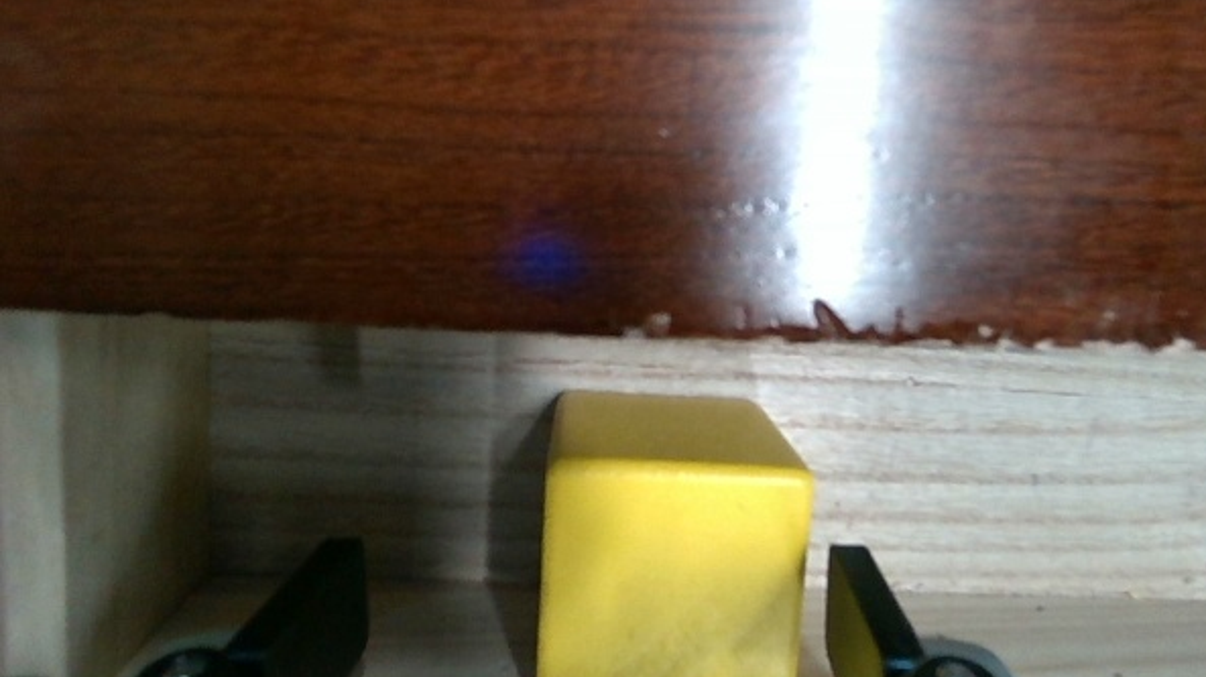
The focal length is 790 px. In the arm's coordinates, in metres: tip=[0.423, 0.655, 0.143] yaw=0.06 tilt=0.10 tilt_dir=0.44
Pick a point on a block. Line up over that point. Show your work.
Block: pixel (680, 497)
Spot straight below the gripper: (604, 563)
Offset right in the picture: about 0.013 m
Offset up in the picture: about 0.022 m
Picture right, in the arm's axes = (cos(yaw), sin(yaw)) = (cos(0.06), sin(0.06)) = (0.998, 0.060)
Picture up, in the arm's axes = (-sin(yaw), cos(yaw)) = (-0.060, 0.998)
Move = offset right * picture right + offset up * picture up = 0.013 * (0.998, 0.060) + 0.022 * (-0.060, 0.998) = (0.012, 0.023) m
Goal = tip + move = (0.423, 0.655) + (0.012, 0.023) = (0.435, 0.678) m
Distance to move = sqrt(0.012^2 + 0.023^2) = 0.026 m
Lined up before the move (within 0.02 m)? 0.026 >= 0.02, so no
